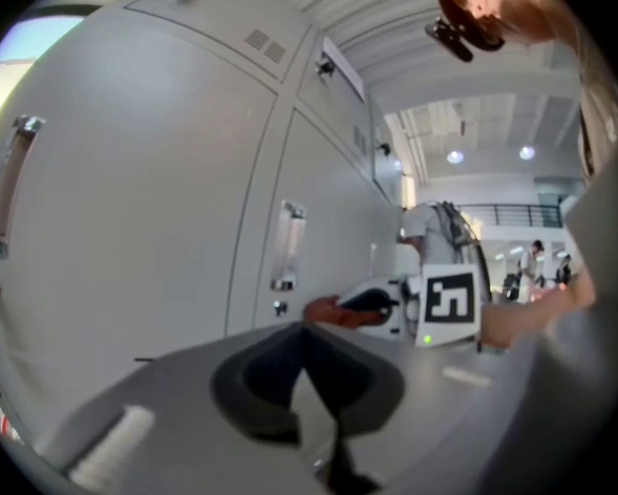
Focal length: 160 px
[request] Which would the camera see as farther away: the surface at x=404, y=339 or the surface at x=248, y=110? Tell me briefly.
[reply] My answer is the surface at x=404, y=339.
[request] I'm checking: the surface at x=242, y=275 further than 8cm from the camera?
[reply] yes
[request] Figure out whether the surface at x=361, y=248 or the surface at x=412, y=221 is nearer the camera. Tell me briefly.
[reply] The surface at x=361, y=248 sits closer.
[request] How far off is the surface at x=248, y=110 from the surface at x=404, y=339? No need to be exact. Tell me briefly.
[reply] ~32cm
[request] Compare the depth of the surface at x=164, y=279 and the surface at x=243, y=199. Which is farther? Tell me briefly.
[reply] Probably the surface at x=243, y=199.
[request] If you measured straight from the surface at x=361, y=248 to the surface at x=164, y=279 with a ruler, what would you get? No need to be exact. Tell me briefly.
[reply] Just about 35cm.
